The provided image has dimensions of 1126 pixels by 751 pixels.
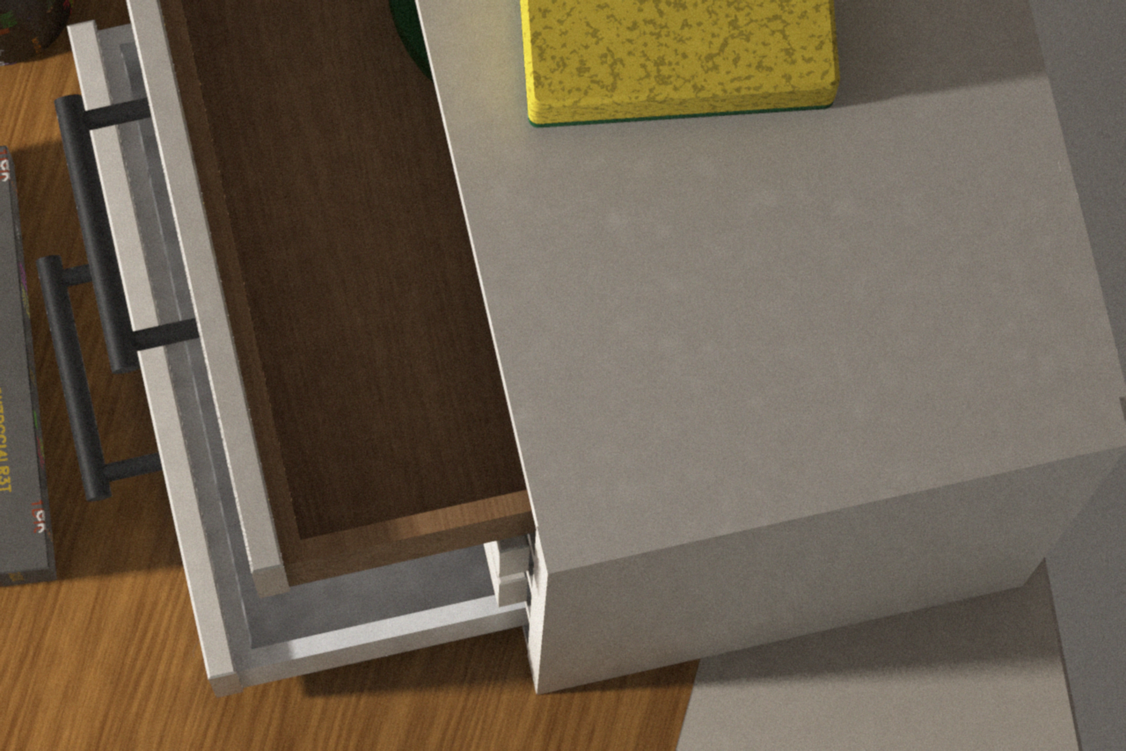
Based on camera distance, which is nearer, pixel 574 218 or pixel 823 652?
pixel 574 218

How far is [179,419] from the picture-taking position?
6.983 feet

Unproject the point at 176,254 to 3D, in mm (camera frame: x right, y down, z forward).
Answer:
(-170, -53, 2209)

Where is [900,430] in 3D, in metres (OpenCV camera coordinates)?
(0.123, 0.020, 1.840)

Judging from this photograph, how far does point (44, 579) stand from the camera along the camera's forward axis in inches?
86.41

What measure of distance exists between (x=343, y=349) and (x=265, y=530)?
107 mm

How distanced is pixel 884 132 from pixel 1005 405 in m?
0.111

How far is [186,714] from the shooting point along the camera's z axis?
86.36 inches

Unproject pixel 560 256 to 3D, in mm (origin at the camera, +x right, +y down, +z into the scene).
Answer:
(-1, -44, 1850)

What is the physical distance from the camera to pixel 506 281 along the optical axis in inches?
72.74

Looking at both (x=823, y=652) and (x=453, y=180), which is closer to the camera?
(x=453, y=180)

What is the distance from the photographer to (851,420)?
184.0cm

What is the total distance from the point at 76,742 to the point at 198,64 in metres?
0.376

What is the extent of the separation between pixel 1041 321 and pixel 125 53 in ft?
1.681

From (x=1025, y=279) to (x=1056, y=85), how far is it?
108.6 cm

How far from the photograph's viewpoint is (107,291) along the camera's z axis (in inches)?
74.56

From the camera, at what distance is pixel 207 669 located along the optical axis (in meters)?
2.110

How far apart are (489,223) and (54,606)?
0.430 metres

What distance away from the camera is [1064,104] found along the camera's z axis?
9.583 ft

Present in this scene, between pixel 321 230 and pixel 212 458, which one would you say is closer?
pixel 321 230

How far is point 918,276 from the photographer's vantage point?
1850 millimetres
